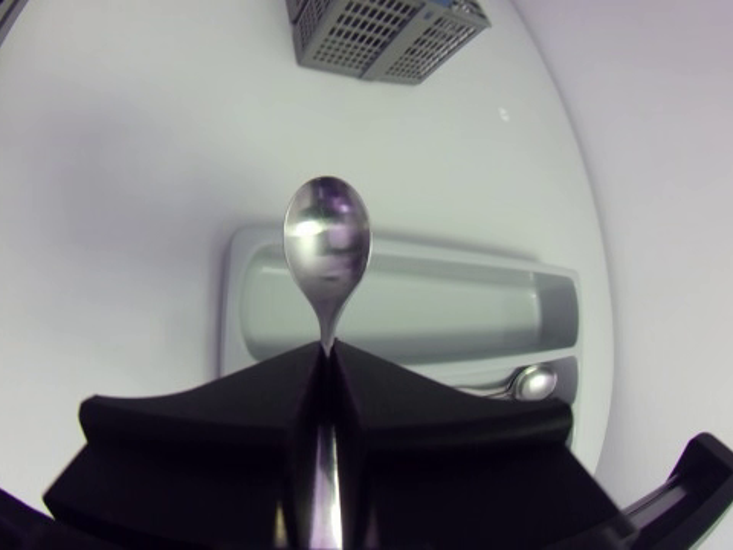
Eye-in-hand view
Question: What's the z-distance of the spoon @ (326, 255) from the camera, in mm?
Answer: Approximately 102 millimeters.

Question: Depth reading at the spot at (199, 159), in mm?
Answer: Approximately 218 millimeters.

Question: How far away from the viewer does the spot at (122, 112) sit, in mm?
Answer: Its depth is about 191 millimeters.

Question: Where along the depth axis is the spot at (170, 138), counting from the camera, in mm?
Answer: Looks like 209 millimeters.

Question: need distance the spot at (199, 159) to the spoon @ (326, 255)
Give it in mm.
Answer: Straight line: 176 millimeters.

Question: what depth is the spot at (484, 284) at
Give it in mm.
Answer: Maybe 331 millimeters.

